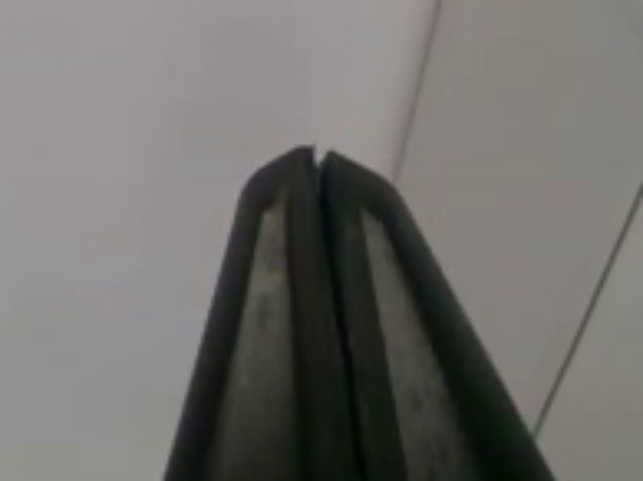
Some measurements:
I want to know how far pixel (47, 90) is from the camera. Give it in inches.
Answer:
21.1 inches
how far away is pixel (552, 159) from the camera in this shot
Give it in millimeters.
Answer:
357 millimeters
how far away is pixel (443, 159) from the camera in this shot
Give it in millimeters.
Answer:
492 millimeters
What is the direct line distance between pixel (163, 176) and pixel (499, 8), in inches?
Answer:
8.8 inches
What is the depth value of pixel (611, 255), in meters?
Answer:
0.308 meters
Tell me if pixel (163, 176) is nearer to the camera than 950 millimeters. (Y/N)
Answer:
Y
